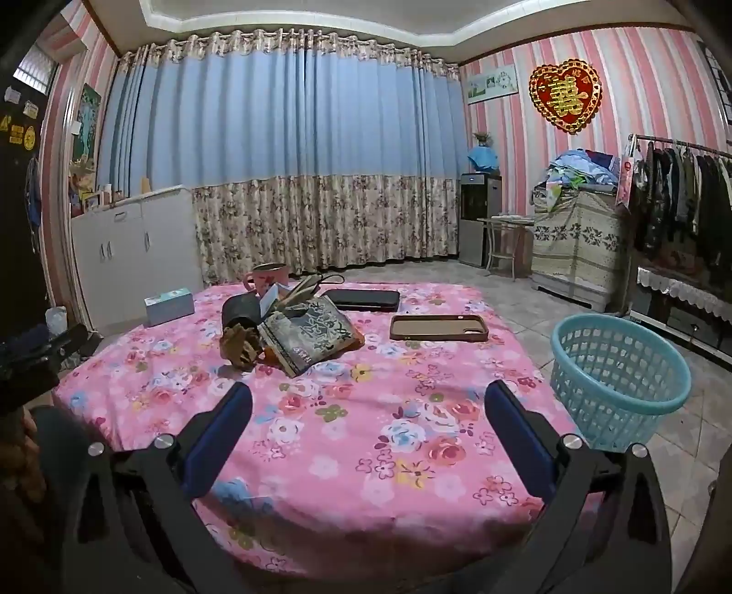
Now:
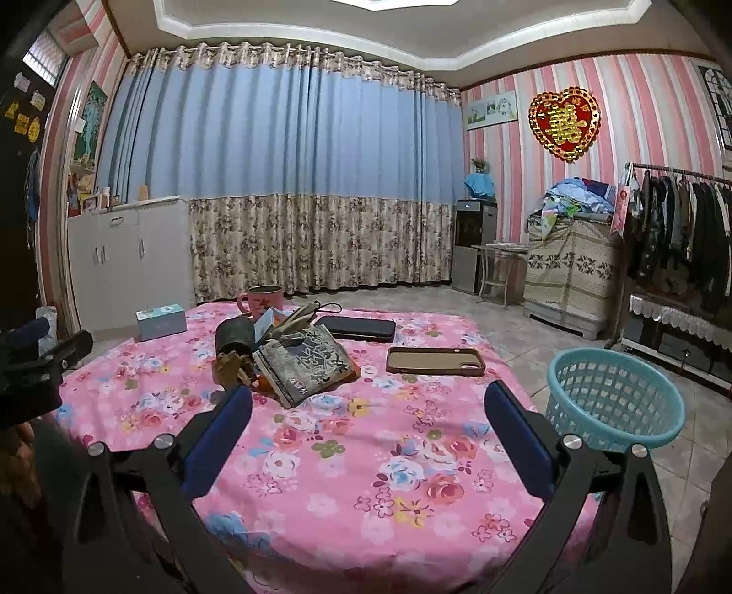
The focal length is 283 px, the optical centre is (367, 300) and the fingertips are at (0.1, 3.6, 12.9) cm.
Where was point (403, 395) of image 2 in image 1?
[406, 360]
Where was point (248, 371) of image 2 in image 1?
[254, 344]
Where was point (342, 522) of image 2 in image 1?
[344, 483]
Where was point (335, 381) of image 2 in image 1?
[338, 349]
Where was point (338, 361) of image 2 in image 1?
[341, 329]
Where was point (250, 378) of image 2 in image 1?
[256, 351]
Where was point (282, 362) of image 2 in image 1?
[286, 333]
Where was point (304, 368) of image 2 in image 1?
[307, 338]
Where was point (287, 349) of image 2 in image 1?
[290, 320]
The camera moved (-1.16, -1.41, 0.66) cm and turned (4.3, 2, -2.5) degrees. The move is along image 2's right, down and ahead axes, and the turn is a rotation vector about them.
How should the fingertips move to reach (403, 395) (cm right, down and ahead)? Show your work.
In image 1: (406, 360)
Lens distortion: too large to triangulate
Depth ≈ 31.5 cm
Right of the camera ≈ 4.3 cm
Down from the camera ≈ 11.2 cm
Offset = (right, down, depth) - fingertips = (4.3, 11.2, 31.5) - (0.1, 3.6, 12.9) = (4.2, 7.6, 18.6) cm
Between the fingers? no
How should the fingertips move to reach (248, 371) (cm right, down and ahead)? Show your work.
In image 1: (254, 344)
Lens distortion: too large to triangulate
Depth ≈ 31.8 cm
Right of the camera ≈ -14.6 cm
Down from the camera ≈ 8.8 cm
Offset = (right, down, depth) - fingertips = (-14.6, 8.8, 31.8) - (0.1, 3.6, 12.9) = (-14.7, 5.2, 18.9) cm
Between the fingers? no
